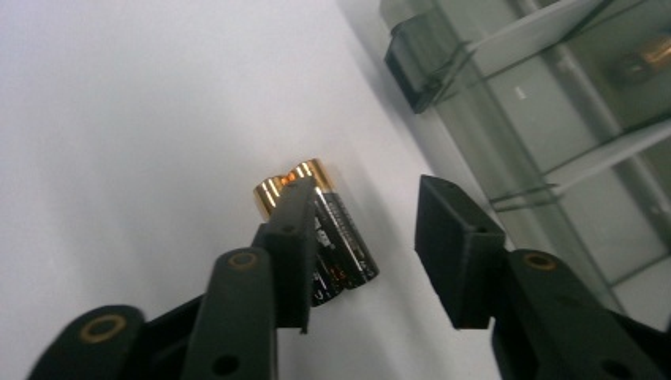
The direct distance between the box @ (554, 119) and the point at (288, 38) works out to 12 cm.
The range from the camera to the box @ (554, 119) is 14 cm.
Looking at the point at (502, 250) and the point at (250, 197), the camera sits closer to the point at (502, 250).
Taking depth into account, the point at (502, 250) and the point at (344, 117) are 9 cm apart.
